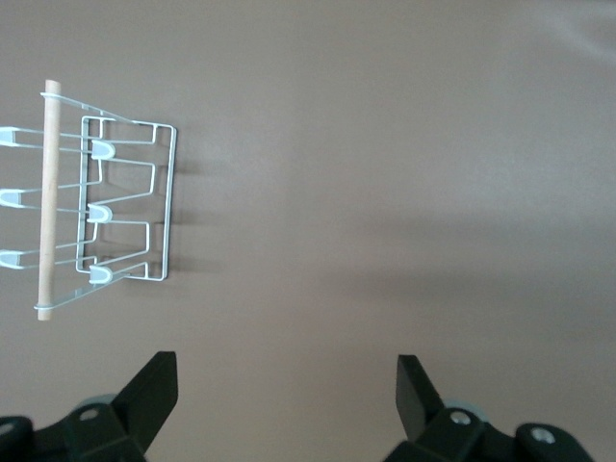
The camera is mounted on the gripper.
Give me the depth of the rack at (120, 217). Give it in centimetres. It's roughly 55.1 cm from the lens.
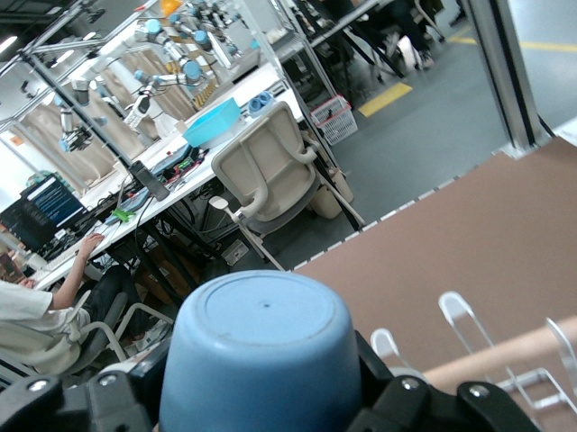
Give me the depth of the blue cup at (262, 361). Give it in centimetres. It's roughly 9.3 cm from the lens.
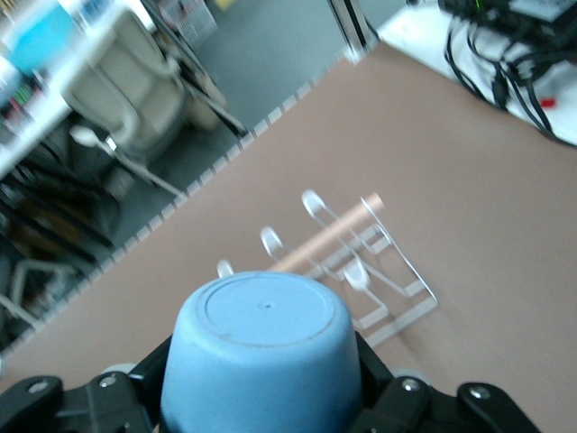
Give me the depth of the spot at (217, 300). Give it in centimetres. It's roughly 11.5 cm from the lens.
